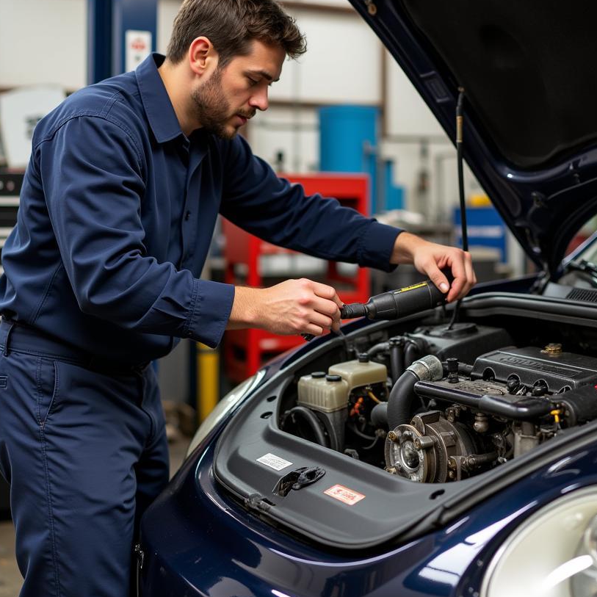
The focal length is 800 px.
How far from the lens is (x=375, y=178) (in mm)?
7679

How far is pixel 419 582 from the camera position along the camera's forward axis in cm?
98

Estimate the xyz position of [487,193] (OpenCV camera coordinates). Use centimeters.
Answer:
(47, -26, 194)

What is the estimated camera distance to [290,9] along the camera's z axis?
8.92 metres

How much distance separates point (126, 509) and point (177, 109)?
79 centimetres

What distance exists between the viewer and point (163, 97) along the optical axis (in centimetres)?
159

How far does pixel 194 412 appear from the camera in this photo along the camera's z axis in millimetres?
4352

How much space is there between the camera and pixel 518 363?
4.79ft

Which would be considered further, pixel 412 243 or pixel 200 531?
pixel 412 243

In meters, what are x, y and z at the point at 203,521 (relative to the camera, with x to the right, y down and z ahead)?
(-0.16, 0.37, 1.33)

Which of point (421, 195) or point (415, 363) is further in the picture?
point (421, 195)

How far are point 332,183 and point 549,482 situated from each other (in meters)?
3.46

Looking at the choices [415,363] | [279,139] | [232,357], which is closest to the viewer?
[415,363]

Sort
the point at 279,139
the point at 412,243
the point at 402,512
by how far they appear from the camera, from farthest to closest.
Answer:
1. the point at 279,139
2. the point at 412,243
3. the point at 402,512

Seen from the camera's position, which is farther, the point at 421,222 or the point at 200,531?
the point at 421,222

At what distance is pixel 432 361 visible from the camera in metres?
1.51

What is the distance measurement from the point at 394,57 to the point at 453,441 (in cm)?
97

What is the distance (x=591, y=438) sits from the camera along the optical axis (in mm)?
1035

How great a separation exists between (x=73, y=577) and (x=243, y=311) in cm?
58

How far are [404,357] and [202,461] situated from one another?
1.55ft

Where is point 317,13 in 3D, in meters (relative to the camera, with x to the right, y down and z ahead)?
(0.22, -3.31, 9.13)

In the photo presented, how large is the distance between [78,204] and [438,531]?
79cm

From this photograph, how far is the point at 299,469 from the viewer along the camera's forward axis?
4.39 ft
